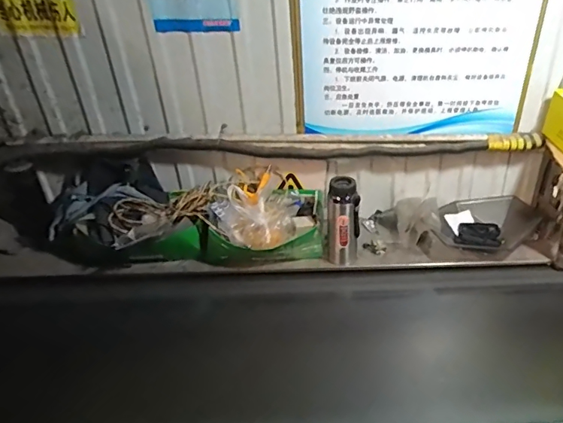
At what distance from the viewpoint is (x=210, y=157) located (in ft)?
5.06

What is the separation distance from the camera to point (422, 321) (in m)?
1.17

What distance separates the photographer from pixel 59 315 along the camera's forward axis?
4.510 feet

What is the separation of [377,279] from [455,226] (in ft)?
0.98

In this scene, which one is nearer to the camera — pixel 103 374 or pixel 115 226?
pixel 103 374

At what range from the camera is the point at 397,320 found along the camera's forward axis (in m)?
1.18

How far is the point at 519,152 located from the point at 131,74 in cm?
120.0

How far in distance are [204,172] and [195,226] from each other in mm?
262

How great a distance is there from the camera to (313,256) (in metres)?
1.31

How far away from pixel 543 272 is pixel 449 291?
0.27m

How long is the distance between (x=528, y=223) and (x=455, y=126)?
0.35m

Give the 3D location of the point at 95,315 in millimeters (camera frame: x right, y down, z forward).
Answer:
(-522, 299, 1382)

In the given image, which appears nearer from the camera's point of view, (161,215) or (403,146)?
(403,146)

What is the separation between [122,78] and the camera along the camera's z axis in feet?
5.20

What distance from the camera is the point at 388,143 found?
1.27 metres

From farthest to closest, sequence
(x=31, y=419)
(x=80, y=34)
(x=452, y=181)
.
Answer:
1. (x=80, y=34)
2. (x=452, y=181)
3. (x=31, y=419)

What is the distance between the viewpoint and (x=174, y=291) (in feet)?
4.49

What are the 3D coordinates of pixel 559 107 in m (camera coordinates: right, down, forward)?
(0.731, -0.275, 1.120)

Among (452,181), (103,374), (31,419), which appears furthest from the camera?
(452,181)

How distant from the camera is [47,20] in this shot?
198.3 centimetres

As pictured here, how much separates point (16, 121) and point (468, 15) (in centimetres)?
167.2

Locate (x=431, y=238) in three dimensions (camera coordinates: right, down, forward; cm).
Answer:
(44.7, 8.0, 131.1)
